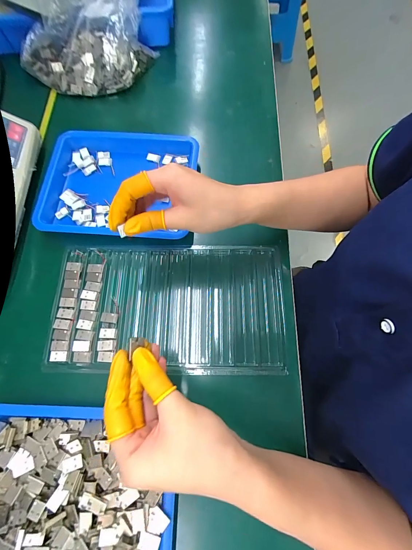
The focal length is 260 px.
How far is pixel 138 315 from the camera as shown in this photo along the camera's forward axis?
0.336m

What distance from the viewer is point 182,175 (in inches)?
9.17

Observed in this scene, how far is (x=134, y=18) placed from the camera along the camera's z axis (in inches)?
16.69

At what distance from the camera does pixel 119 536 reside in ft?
0.798

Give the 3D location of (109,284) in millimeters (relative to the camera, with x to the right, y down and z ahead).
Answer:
(-128, 13, 346)

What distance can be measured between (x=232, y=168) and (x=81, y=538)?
48.5 centimetres

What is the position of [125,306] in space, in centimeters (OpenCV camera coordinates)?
(-10.4, 4.0, 33.8)

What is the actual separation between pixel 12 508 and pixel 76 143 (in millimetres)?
462

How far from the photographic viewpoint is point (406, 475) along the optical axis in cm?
17.7

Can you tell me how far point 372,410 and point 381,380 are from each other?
1.13 inches

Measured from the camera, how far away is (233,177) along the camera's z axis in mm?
428

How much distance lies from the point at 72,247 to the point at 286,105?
5.075ft

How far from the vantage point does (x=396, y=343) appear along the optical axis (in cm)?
18.1

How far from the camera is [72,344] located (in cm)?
31.8

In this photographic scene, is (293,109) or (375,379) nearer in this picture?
(375,379)

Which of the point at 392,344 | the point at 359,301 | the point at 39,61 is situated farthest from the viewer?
the point at 39,61

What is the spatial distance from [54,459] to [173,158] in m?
0.412

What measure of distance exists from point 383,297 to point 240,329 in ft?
0.577

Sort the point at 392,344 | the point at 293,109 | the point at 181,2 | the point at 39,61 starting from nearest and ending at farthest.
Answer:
the point at 392,344, the point at 39,61, the point at 181,2, the point at 293,109

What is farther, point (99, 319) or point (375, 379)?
point (99, 319)

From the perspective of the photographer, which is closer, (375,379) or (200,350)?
(375,379)

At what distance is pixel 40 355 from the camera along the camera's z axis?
1.064 ft

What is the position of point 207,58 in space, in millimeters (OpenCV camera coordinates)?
(2, -411, 499)
